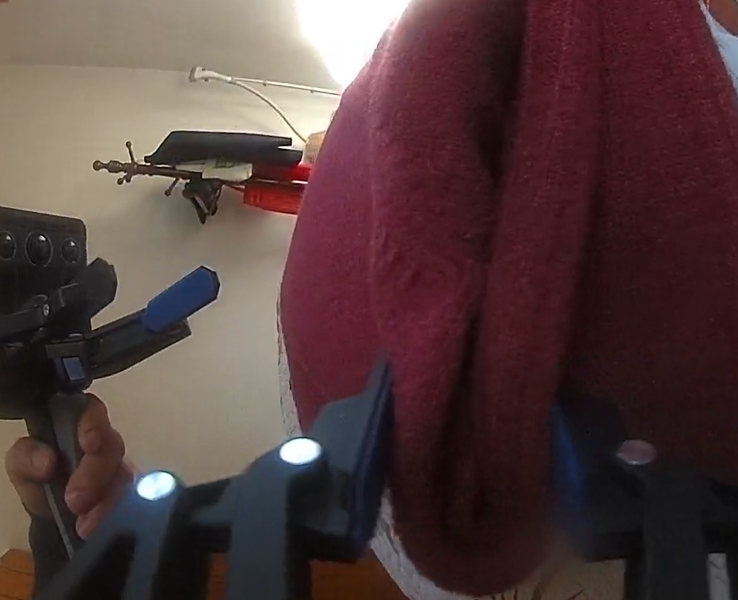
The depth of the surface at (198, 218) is 2.67 m.
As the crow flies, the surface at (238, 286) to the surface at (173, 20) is 1.58 m.
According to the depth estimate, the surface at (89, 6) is 2.07 m from the camera.
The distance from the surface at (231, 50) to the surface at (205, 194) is 0.92 m.
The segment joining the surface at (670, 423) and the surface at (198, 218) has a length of 2.83 m.
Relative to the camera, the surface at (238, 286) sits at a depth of 2.72 m.
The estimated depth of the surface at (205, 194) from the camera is 2.50 m.
